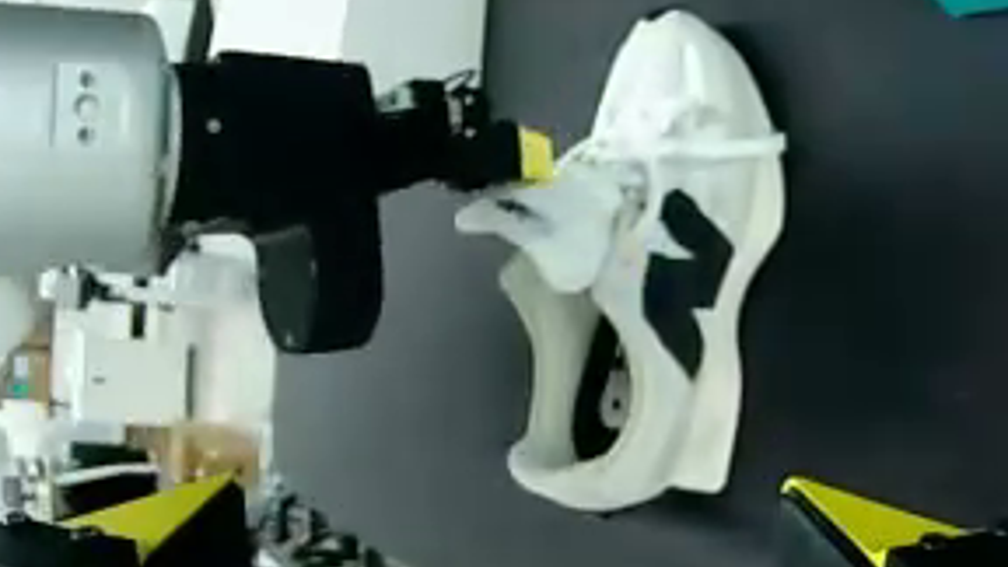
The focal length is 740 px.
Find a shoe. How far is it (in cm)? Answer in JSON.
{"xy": [677, 173], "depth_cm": 38.6}
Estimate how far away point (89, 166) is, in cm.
20.0
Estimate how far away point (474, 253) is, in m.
0.62
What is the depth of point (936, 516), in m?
0.30
